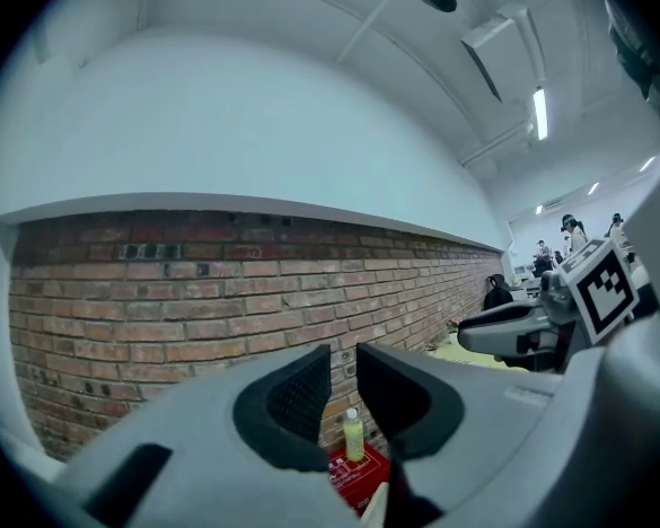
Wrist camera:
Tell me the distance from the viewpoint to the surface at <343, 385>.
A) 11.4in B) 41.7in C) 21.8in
C) 21.8in
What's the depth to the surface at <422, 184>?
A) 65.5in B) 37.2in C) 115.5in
B) 37.2in
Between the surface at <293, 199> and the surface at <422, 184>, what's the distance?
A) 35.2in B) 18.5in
A) 35.2in
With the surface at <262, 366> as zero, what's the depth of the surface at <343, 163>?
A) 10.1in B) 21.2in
B) 21.2in
